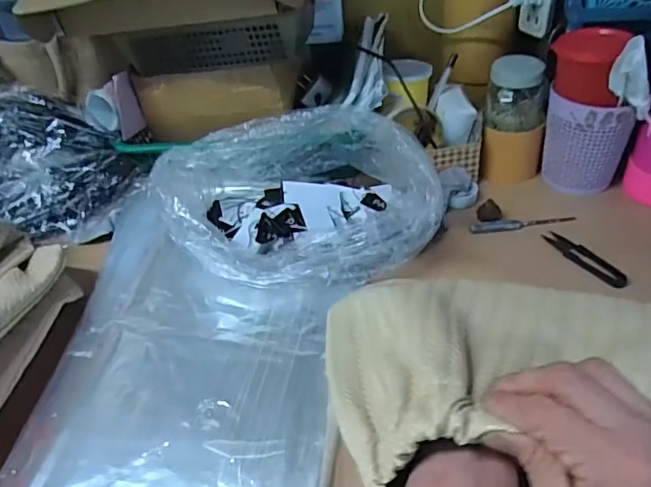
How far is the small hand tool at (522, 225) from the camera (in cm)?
60.8
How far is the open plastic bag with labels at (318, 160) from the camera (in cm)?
58.0
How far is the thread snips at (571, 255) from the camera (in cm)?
55.9
